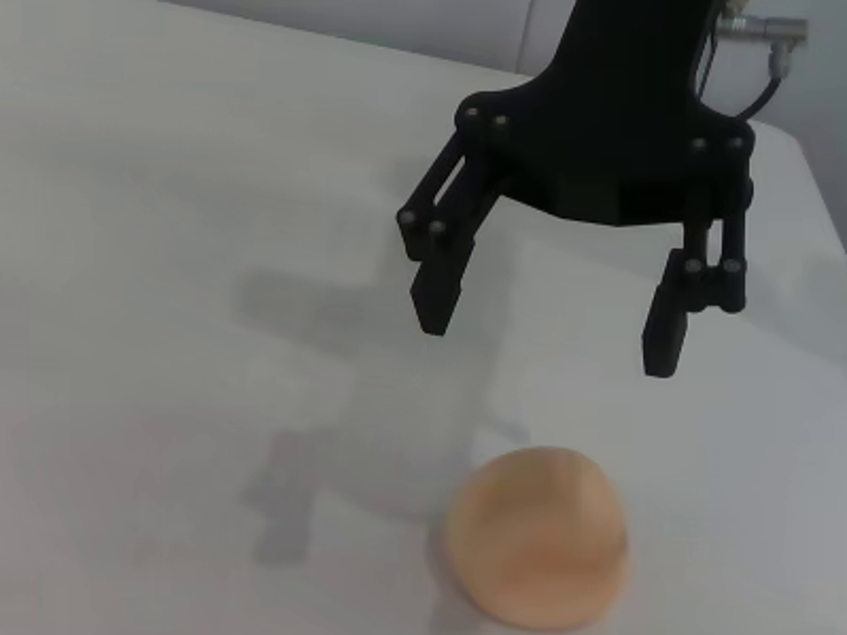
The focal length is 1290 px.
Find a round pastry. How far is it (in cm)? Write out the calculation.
Position in the image: (542, 536)
Endpoints: (438, 538), (627, 538)
Apparent size = 627 - 438 = 189 px
Physical size ~ 6.4 cm
Depth = focal length * physical size / apparent size = 1290 * 6.4 / 189 = 43.7 cm
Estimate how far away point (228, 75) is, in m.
0.77
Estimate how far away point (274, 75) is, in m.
0.79
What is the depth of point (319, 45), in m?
0.84
